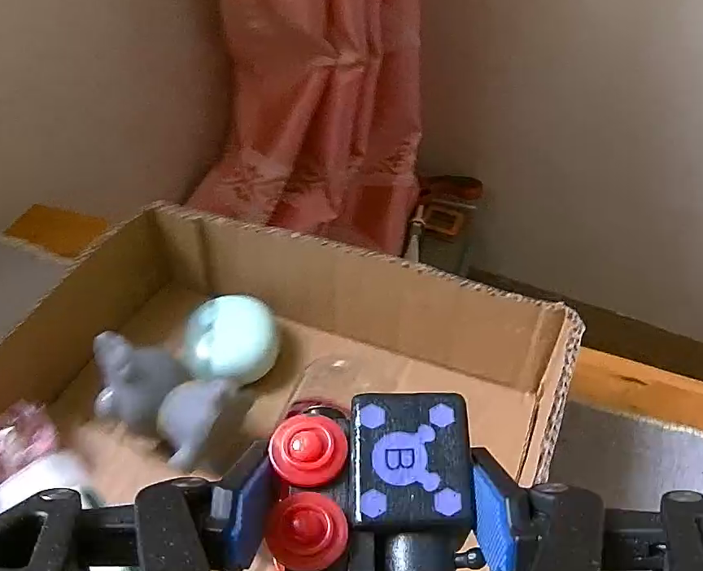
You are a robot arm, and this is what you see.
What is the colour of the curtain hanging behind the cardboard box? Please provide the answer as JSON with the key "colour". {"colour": "pink"}
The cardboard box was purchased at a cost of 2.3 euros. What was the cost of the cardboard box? 2.3 euros
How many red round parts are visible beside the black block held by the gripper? Two red parts
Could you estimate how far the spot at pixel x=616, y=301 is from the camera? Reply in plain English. The camera is 104.2 cm from the spot at pixel x=616, y=301.
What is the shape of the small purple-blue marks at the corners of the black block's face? Hexagonal
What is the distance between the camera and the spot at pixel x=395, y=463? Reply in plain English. The spot at pixel x=395, y=463 sits about 11.7 cm away.
